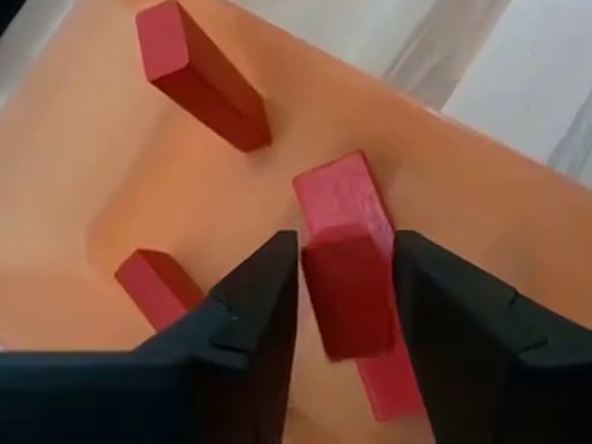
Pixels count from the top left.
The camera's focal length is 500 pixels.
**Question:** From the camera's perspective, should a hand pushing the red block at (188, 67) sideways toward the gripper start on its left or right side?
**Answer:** left

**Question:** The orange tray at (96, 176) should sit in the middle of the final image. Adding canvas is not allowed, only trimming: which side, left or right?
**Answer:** right

